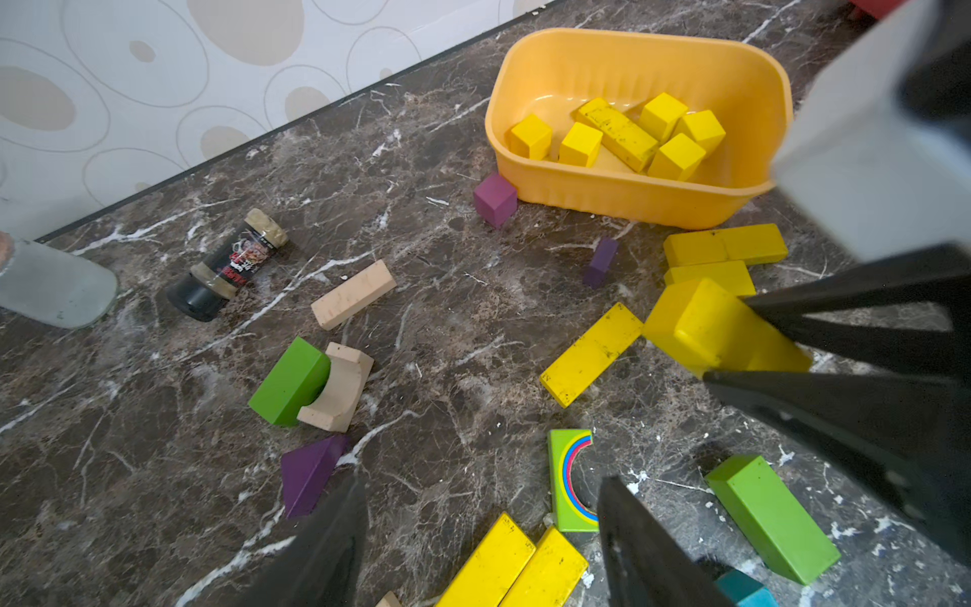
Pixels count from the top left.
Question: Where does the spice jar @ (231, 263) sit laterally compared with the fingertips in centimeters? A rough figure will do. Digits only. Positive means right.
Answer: -23

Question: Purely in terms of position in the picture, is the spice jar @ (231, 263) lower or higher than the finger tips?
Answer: higher

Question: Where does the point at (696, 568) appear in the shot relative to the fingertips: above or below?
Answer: below

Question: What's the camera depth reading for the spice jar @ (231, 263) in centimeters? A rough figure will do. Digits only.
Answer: 31

